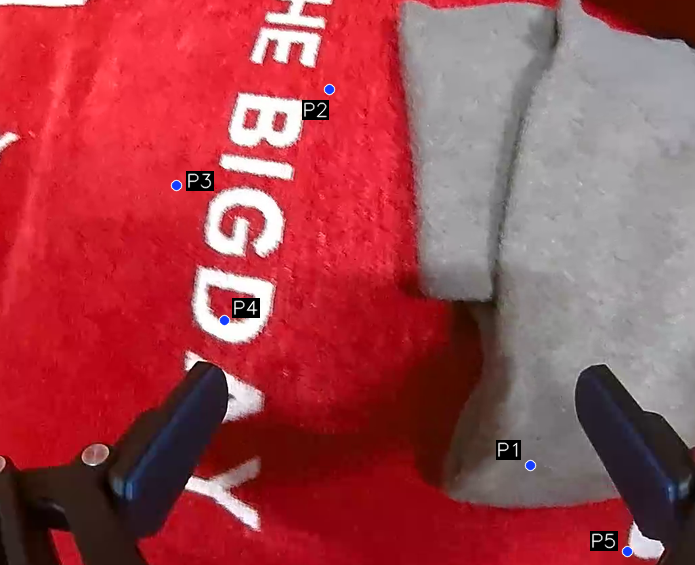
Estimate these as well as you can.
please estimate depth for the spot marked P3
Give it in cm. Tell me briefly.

15.1 cm or so.

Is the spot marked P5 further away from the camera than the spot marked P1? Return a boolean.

True

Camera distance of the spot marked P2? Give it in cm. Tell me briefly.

It's roughly 15.5 cm from the lens.

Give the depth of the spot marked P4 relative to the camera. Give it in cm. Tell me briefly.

Close to 14.8 cm.

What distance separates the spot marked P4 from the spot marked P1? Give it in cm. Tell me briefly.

They're about 12.0 cm apart.

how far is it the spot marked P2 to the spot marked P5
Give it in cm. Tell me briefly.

Roughly 27.0 cm.

